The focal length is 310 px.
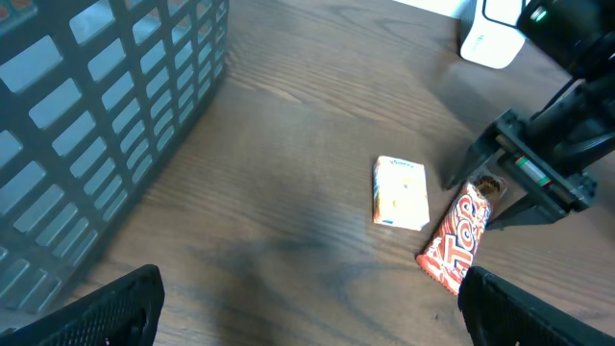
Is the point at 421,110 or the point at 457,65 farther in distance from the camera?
the point at 457,65

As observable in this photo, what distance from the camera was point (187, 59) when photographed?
250 mm

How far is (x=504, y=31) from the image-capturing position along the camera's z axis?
47.0 centimetres

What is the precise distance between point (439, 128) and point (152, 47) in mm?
355

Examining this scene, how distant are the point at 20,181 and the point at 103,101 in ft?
0.189

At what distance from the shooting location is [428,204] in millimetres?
351

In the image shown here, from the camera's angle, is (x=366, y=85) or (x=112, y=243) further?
(x=366, y=85)

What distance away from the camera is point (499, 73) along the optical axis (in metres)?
0.516

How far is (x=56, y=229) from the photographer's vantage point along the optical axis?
184 mm

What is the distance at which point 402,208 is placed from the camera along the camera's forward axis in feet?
1.036

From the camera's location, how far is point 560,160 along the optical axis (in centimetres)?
25.5

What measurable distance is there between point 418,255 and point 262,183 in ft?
0.568

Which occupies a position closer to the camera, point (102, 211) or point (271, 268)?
point (102, 211)

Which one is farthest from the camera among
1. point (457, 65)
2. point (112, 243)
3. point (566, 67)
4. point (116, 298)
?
point (457, 65)

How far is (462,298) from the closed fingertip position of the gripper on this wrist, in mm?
49

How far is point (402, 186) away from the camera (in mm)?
325

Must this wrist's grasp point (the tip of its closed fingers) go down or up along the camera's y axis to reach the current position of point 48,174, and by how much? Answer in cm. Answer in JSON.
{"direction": "up", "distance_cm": 3.3}

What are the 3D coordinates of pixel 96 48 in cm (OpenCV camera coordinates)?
(-10.7, -6.3, 15.4)

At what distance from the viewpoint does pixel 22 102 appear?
12.9 cm

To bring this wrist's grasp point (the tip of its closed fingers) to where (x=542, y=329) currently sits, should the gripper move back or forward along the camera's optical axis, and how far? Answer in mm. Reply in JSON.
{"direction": "back", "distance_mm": 31}

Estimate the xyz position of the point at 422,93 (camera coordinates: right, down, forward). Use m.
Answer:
(0.162, -0.116, 0.451)

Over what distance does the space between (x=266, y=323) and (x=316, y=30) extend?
41.8 centimetres

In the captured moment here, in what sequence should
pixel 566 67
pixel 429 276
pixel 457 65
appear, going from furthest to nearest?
pixel 457 65
pixel 429 276
pixel 566 67

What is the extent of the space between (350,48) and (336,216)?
28.3 cm

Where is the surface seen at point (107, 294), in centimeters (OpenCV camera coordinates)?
(-4.8, 2.9, 7.3)

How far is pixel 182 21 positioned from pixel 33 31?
0.372ft

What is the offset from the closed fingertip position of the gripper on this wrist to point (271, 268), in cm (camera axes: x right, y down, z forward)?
(-3.4, 5.2, 18.6)
